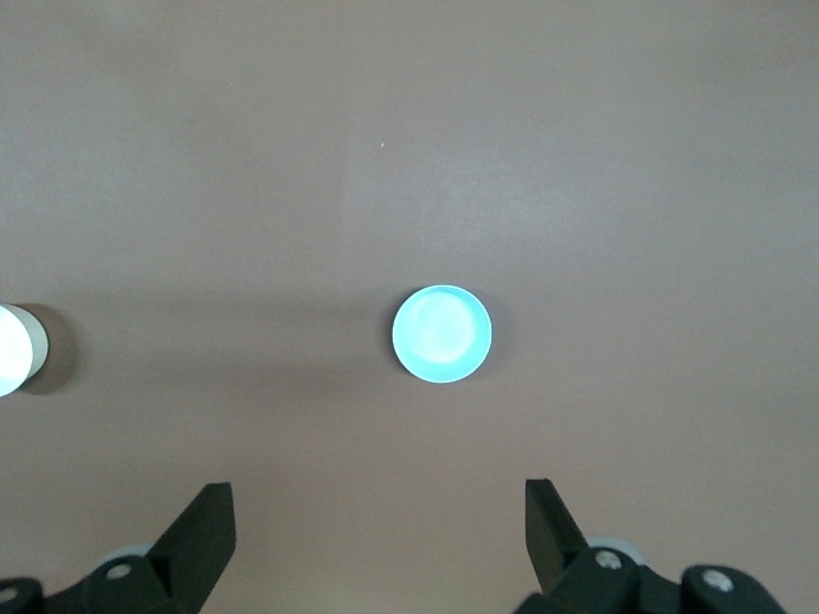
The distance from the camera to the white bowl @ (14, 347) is 58 centimetres.
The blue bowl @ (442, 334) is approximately 12 centimetres in width.
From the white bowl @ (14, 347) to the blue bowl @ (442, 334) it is 51 centimetres.
